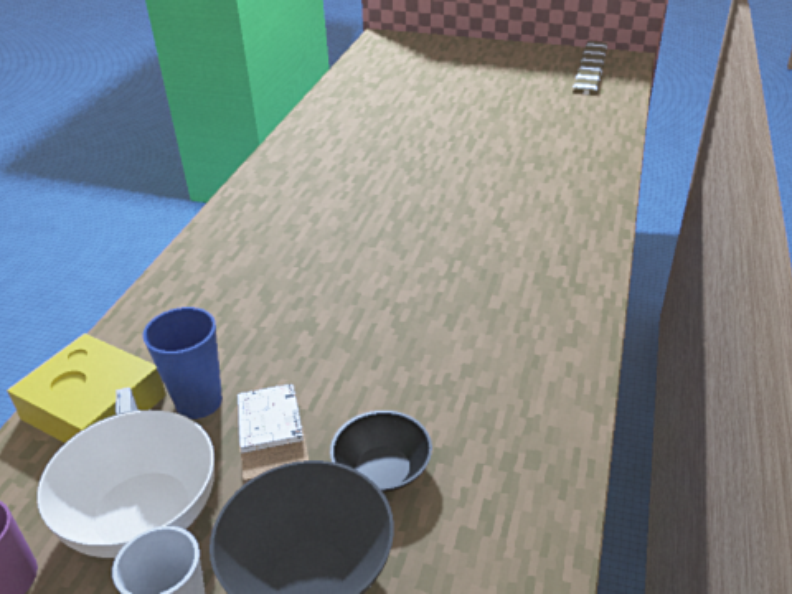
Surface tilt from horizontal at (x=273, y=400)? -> Approximately 19 degrees.
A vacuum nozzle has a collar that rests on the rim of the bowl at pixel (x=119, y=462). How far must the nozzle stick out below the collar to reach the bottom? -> Approximately 59 millimetres.
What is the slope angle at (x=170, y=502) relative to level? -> Approximately 0 degrees.
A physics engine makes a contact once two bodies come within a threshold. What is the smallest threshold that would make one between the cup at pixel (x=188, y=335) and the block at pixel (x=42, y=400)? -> Approximately 12 millimetres.
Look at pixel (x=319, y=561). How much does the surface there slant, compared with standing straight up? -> Approximately 90 degrees.
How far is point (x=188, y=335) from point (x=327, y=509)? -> Approximately 274 millimetres.
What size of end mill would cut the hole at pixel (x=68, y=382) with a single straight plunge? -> Approximately 39 millimetres.
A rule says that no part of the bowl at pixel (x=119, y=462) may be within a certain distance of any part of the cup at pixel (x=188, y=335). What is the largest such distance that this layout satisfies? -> Approximately 42 millimetres.
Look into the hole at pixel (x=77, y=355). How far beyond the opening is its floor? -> Approximately 4 millimetres.
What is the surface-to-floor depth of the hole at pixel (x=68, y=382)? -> Approximately 6 millimetres.
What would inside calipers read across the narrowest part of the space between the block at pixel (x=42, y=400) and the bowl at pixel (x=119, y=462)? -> Approximately 23 millimetres.
